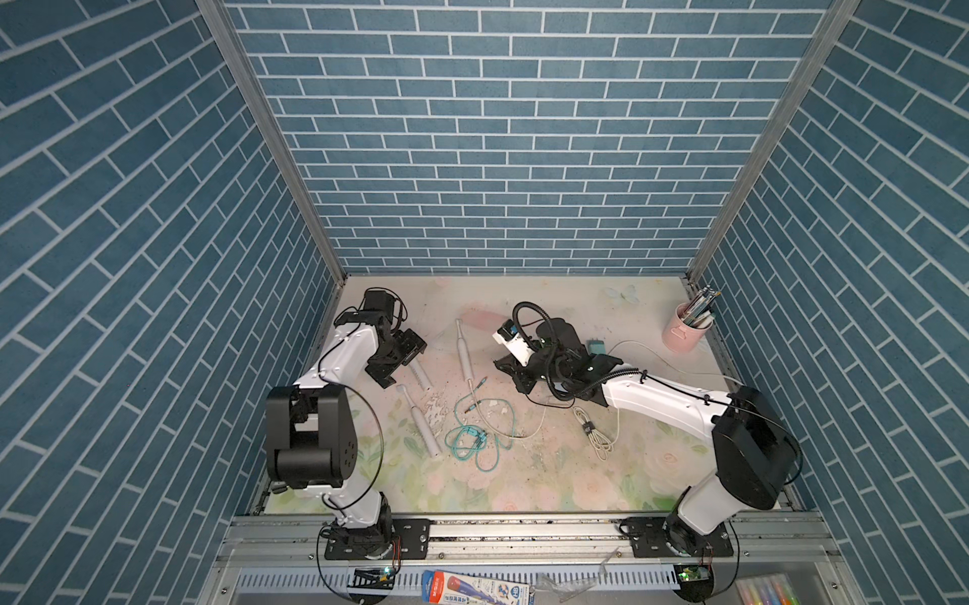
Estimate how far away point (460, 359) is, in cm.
101.7
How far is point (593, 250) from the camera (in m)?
1.195
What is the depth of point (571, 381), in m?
0.648
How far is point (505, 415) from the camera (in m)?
0.926
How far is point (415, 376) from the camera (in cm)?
98.9
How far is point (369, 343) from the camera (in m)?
0.629
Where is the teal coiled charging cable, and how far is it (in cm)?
(462, 439), 88.8 cm
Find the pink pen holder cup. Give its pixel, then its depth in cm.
(677, 337), 100.2 cm
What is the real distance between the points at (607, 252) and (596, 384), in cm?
71.2
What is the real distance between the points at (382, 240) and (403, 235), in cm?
8.2
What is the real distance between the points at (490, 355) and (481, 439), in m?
0.239
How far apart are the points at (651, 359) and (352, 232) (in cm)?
96.4
